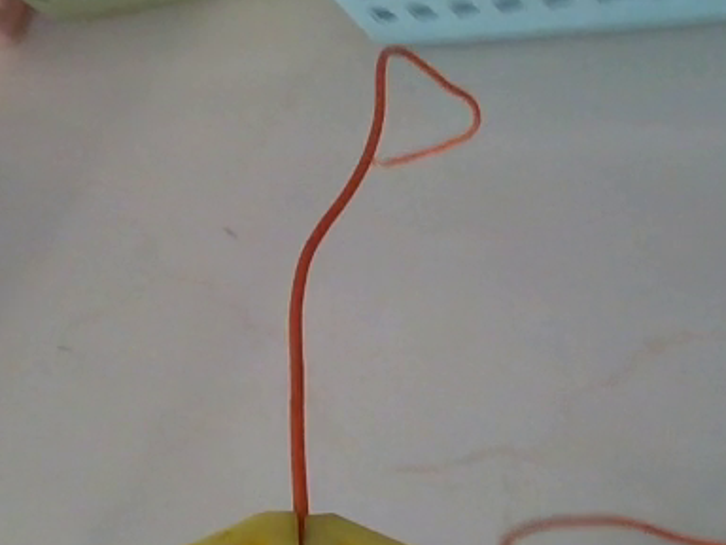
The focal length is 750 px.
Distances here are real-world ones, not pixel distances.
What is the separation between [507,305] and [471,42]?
0.097 m

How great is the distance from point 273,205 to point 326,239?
1.17 inches

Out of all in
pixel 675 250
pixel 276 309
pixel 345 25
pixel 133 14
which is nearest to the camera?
pixel 675 250

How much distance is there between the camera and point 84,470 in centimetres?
28.5

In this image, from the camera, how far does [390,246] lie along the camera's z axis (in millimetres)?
253

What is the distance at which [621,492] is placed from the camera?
0.199 metres

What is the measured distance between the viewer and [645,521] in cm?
19.4

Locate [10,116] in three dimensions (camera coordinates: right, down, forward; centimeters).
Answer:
(-19.0, -8.4, 38.6)

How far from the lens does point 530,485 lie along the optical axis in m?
0.209

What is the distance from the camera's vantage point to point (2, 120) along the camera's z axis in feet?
1.272

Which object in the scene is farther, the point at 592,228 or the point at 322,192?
the point at 322,192

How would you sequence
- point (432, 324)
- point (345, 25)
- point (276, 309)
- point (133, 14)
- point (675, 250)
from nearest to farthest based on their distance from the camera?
point (675, 250), point (432, 324), point (276, 309), point (345, 25), point (133, 14)

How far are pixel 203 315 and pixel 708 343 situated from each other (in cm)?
17.1

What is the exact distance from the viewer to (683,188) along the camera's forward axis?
21.6cm

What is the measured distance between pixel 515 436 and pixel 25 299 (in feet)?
0.772

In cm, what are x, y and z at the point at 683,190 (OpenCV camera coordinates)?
(8.9, -2.3, 21.6)

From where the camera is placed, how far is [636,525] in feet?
0.640

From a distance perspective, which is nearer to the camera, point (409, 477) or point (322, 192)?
point (409, 477)

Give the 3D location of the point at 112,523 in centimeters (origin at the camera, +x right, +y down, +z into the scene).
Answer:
(-9.4, 9.5, 27.1)

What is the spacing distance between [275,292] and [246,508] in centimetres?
7.6

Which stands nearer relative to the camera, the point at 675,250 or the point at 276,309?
the point at 675,250

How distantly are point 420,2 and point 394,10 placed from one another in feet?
0.040

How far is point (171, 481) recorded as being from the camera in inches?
10.41
